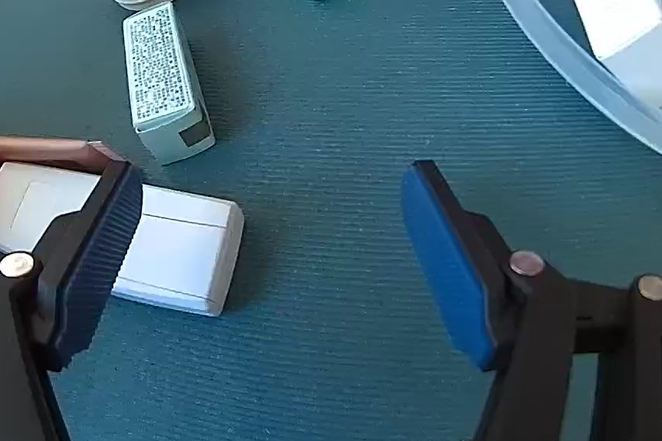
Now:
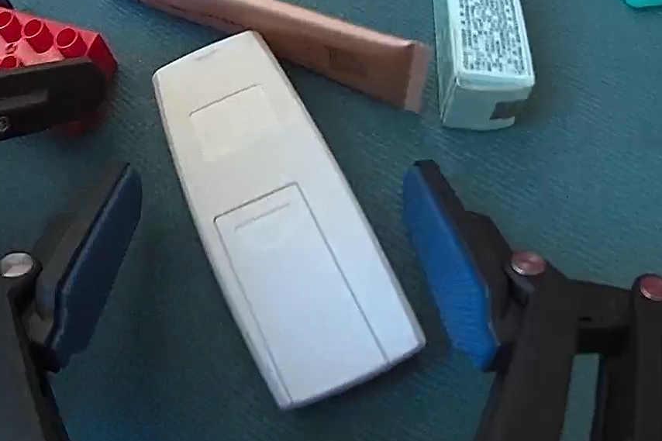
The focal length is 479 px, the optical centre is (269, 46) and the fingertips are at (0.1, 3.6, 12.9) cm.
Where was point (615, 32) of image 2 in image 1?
[306, 28]
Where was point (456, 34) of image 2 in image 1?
[133, 96]
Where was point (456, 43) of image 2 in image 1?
[133, 103]
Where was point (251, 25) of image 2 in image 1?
[6, 157]
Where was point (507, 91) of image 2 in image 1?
[178, 122]
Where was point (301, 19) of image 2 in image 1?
[27, 146]
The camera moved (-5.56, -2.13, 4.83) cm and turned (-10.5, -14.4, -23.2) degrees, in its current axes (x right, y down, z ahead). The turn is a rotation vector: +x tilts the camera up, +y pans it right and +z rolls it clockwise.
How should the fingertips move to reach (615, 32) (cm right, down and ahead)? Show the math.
In image 1: (306, 28)
Lens distortion: too large to triangulate
Depth ≈ 14.5 cm
Right of the camera ≈ 13.0 cm
Down from the camera ≈ -0.5 cm
From the fingertips = (right, down, depth) − fingertips = (13.0, -0.5, 14.5) − (0.1, 3.6, 12.9) = (12.9, -4.1, 1.6) cm
Would the fingertips close on that exact spot? no
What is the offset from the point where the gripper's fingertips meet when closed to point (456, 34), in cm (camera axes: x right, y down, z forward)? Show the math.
In image 1: (133, 96)
Lens distortion: too large to triangulate
Depth ≈ 12.6 cm
Right of the camera ≈ 5.2 cm
Down from the camera ≈ -0.3 cm
From the fingertips = (right, down, depth) − fingertips = (5.2, -0.3, 12.6) − (0.1, 3.6, 12.9) = (5.1, -3.9, -0.3) cm
Would the fingertips close on that exact spot? no
